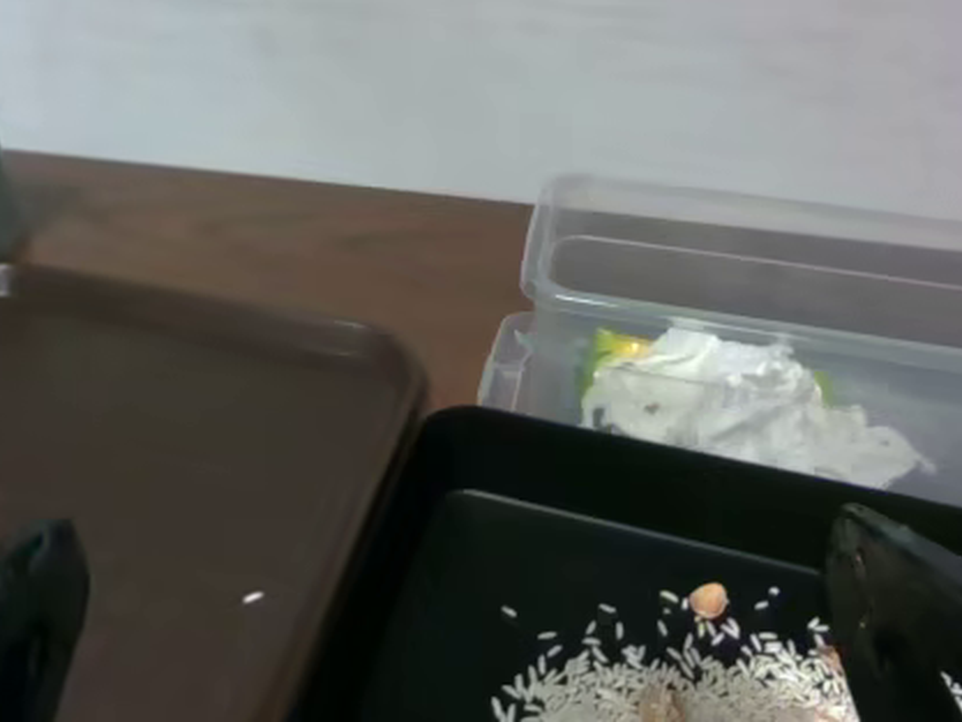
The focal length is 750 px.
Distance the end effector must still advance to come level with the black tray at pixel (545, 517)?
7.3 inches
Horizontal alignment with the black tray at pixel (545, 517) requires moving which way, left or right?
right
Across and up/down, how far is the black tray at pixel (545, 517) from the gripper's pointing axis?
right 1.8 inches, down 5.8 inches
